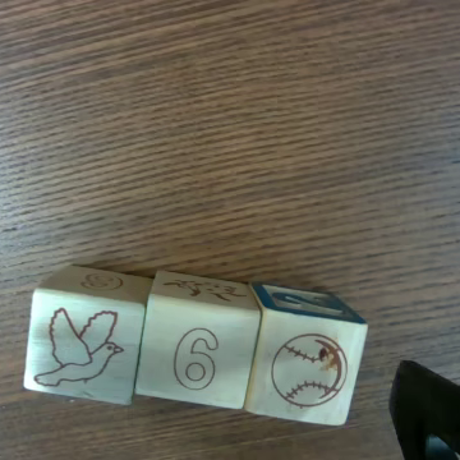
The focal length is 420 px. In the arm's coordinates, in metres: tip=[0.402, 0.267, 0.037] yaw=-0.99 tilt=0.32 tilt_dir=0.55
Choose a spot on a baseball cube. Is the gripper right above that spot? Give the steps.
Baseball cube: at (313, 330)
Where the gripper would land: (190, 352)
Offset right in the image ≈ 0.033 m
Offset up in the image ≈ 0.006 m
Image right, in the arm's axes = (cos(yaw), sin(yaw)) = (cos(-0.99), sin(-0.99)) = (0.549, -0.836)
Image up, in the arm's axes = (-sin(yaw), cos(yaw)) = (0.836, 0.549)
Move = offset right × image right + offset up × image up = 0.033 × (0.549, -0.836) + 0.006 × (0.836, 0.549) = (0.023, -0.024) m
Target = tip + move = (0.402, 0.267) + (0.023, -0.024) = (0.425, 0.243) m
Length of the move = √(0.023² + (-0.024)²) = 0.033 m
Lined up (within 0.02 m)? 0.033 ≥ 0.02, so no
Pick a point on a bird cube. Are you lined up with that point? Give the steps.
Bird cube: at (88, 304)
Where the gripper would land: (190, 352)
Offset right in the image ≈ -0.028 m
Offset up in the image ≈ 0.012 m
Image right, in the arm's axes = (cos(yaw), sin(yaw)) = (cos(-0.99), sin(-0.99)) = (0.549, -0.836)
Image up, in the arm's axes = (-sin(yaw), cos(yaw)) = (0.836, 0.549)
Move = offset right × image right + offset up × image up = -0.028 × (0.549, -0.836) + 0.012 × (0.836, 0.549) = (-0.005, 0.030) m
Target = tip + move = (0.402, 0.267) + (-0.005, 0.030) = (0.397, 0.297) m
Length of the move = √((-0.005)² + 0.030²) = 0.030 m
Lined up (within 0.02 m)? 0.030 ≥ 0.02, so no
